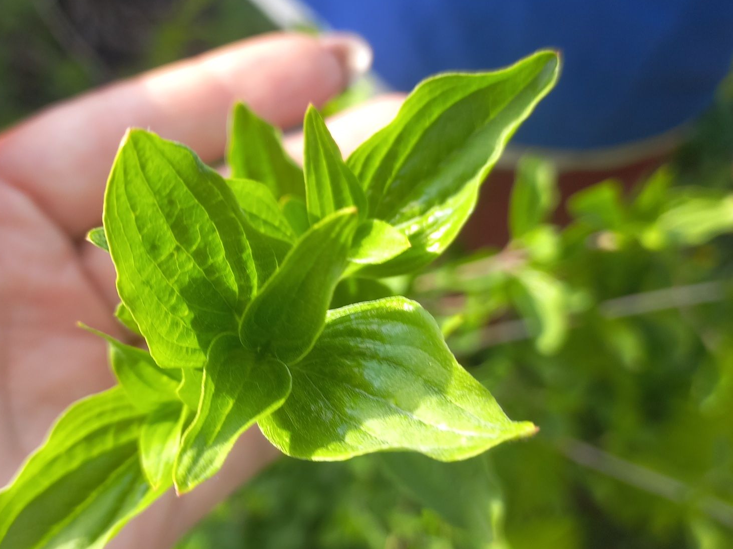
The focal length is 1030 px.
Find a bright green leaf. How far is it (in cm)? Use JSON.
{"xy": [387, 391], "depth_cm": 14.0}
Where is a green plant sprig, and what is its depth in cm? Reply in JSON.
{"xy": [266, 320], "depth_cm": 14.4}
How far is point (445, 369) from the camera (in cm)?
13.7
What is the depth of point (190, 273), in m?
0.144
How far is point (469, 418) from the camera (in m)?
0.134
